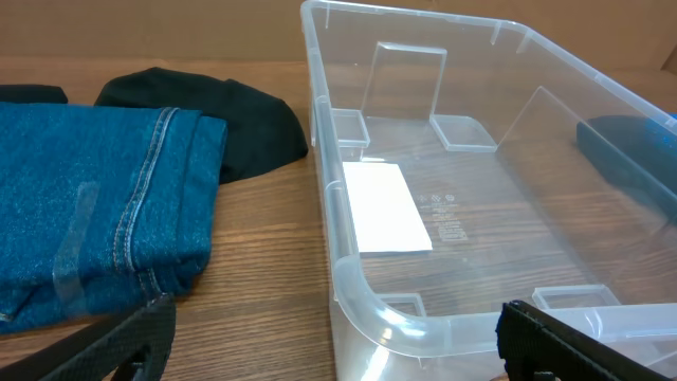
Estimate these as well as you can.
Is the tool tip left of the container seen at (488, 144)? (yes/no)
yes
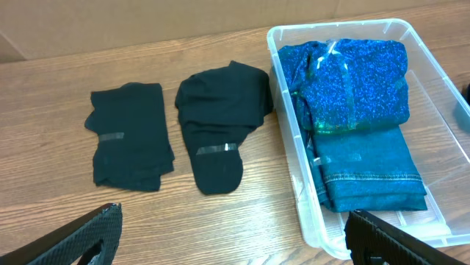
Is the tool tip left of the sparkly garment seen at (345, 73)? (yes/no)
yes
